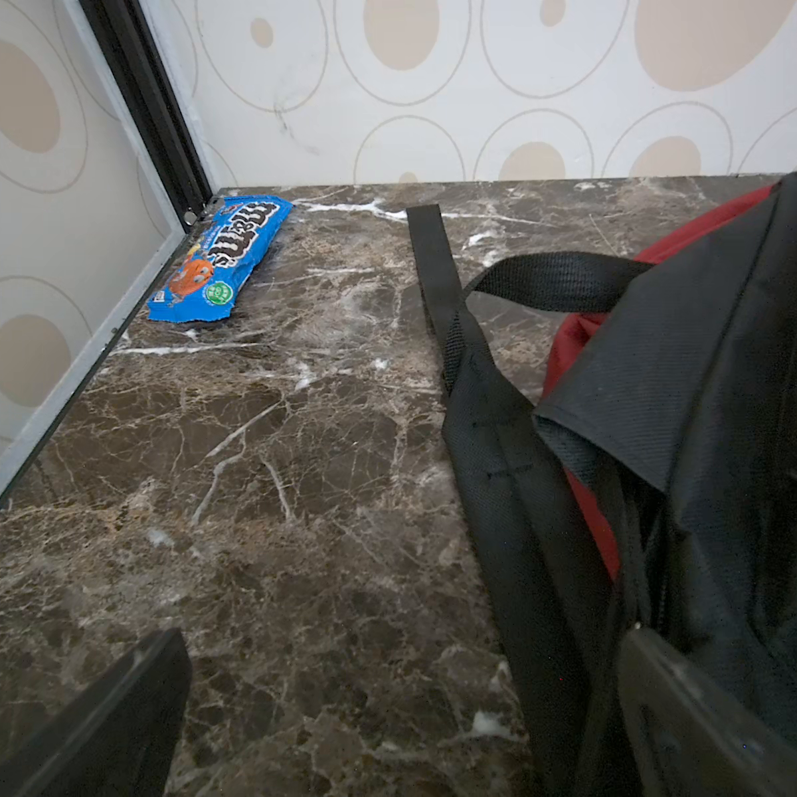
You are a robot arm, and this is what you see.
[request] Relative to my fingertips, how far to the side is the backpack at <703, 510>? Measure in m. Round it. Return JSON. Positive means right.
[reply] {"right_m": 0.09}
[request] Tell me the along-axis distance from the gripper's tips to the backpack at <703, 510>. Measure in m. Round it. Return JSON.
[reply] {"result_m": 0.04}
